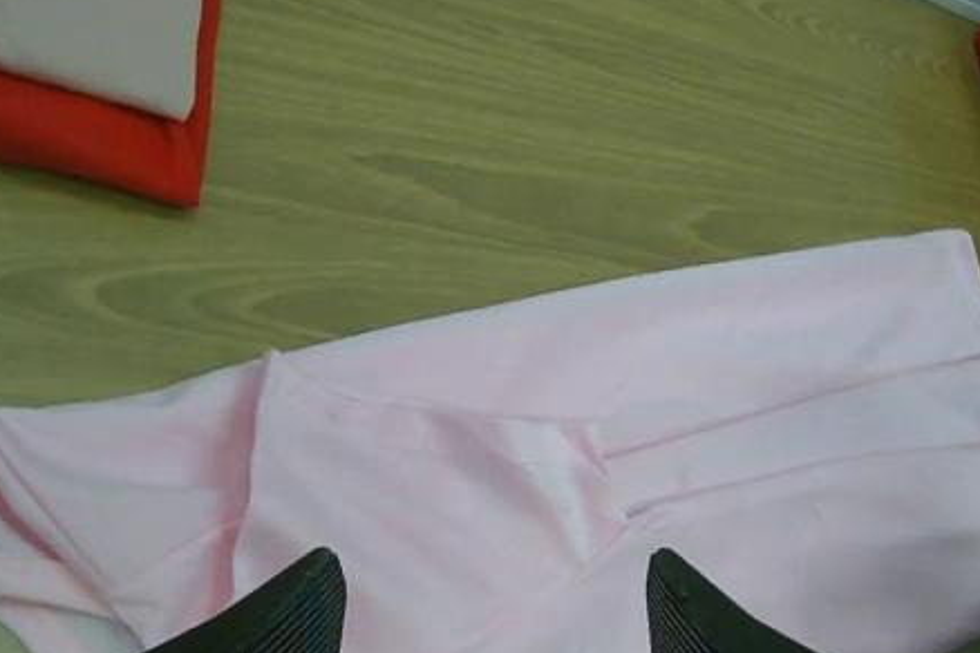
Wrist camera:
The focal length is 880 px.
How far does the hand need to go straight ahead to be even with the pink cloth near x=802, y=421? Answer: approx. 23.8 centimetres
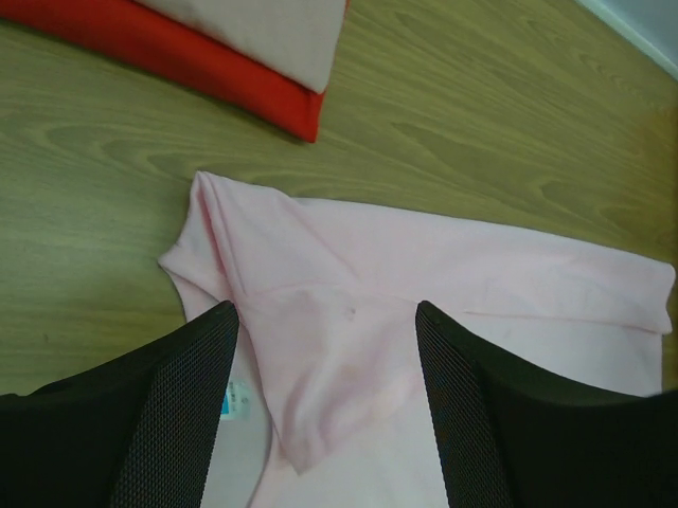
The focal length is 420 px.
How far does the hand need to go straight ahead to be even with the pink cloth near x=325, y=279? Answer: approx. 9.2 centimetres
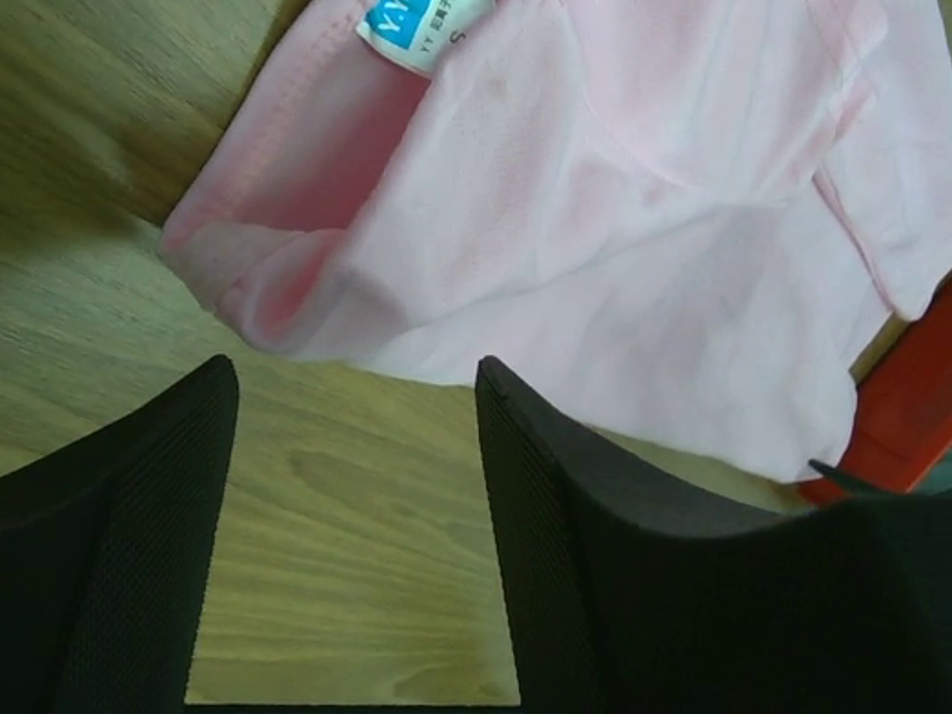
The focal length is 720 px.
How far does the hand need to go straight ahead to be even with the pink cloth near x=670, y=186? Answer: approx. 9.5 centimetres
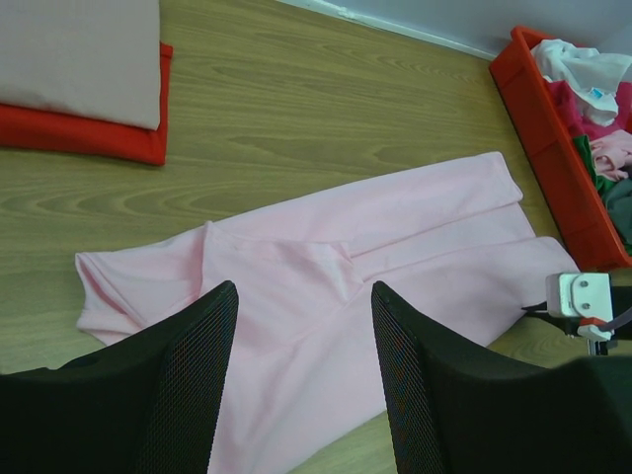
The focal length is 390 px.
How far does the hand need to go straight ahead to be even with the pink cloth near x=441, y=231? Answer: approx. 24.8 centimetres
